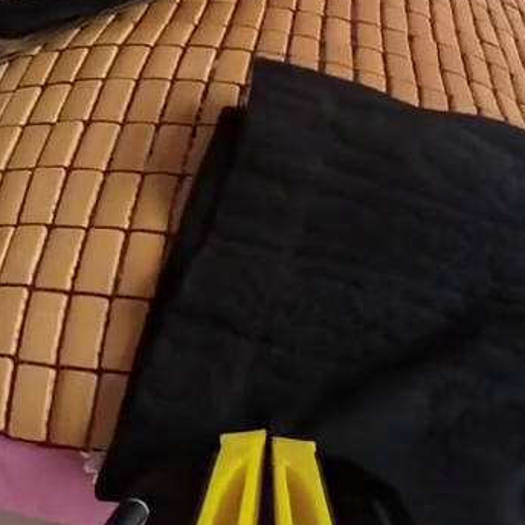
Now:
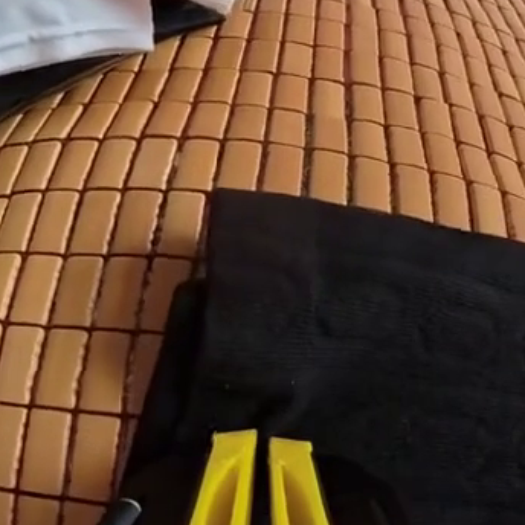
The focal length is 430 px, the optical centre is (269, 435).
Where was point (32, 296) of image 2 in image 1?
[94, 151]
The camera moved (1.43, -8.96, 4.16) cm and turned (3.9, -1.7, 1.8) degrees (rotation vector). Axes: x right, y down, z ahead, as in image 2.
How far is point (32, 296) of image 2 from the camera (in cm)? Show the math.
Same point in image 1: (94, 151)
Lens distortion: too large to triangulate
Depth ≈ 20.0 cm
